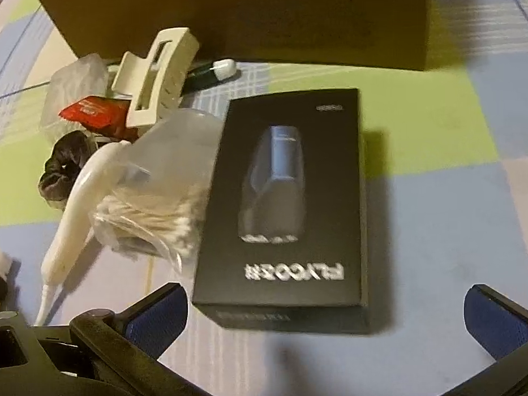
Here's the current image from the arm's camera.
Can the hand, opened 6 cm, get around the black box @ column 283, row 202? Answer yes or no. No
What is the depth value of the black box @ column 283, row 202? About 0.21 m.
